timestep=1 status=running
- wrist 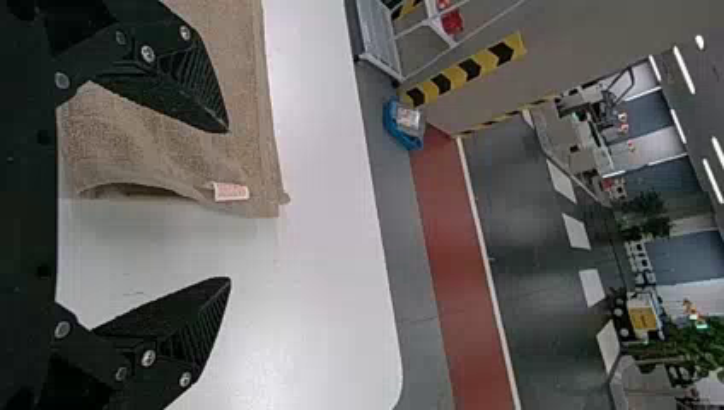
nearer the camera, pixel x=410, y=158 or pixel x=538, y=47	Pixel x=538, y=47.
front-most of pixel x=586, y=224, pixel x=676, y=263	Pixel x=586, y=224.
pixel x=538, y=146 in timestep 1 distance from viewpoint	609 centimetres.
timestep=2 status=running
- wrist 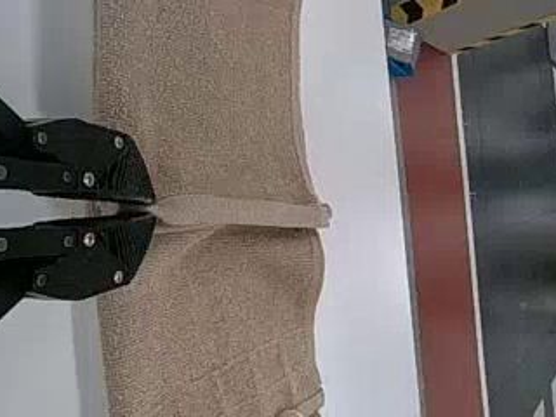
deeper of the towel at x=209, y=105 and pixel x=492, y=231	Pixel x=492, y=231.
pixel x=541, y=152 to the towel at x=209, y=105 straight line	546 centimetres.
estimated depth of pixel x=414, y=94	227 centimetres.
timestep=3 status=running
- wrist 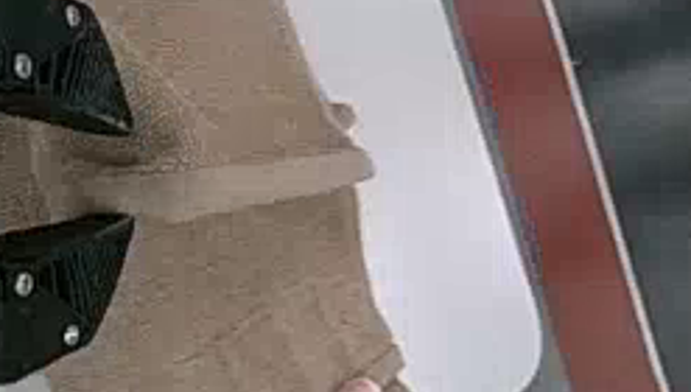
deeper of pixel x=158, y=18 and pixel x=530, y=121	Pixel x=530, y=121.
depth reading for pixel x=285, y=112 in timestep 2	31 centimetres.
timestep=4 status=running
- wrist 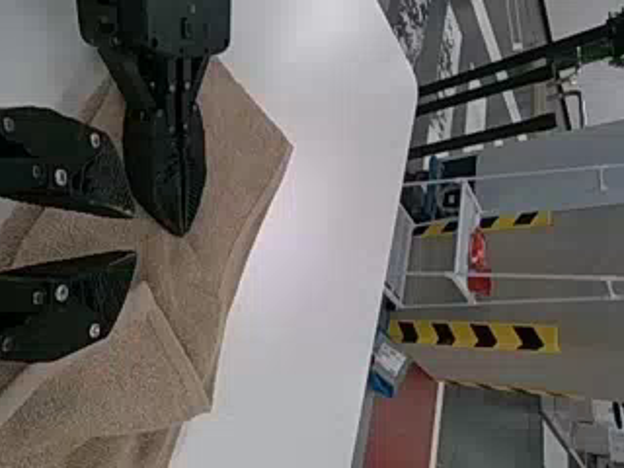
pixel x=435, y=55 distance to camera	358 centimetres.
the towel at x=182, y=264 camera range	32 centimetres.
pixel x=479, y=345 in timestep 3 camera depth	42 centimetres.
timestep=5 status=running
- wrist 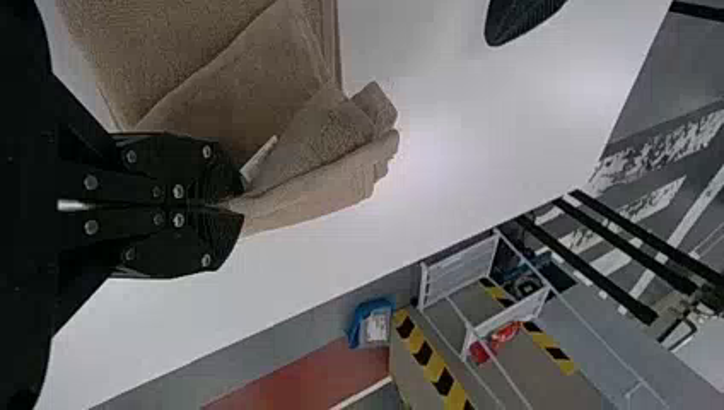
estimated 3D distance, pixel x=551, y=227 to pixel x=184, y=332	278 centimetres.
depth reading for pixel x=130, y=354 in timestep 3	23 centimetres.
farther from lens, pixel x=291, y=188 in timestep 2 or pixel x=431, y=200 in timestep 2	Pixel x=431, y=200 in timestep 2.
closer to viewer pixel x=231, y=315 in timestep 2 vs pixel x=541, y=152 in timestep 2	Pixel x=231, y=315 in timestep 2.
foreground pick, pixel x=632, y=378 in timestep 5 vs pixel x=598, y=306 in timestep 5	Pixel x=632, y=378 in timestep 5.
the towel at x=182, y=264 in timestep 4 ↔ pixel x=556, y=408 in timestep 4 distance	686 centimetres.
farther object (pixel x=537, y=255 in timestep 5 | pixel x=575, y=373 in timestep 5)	Pixel x=537, y=255 in timestep 5.
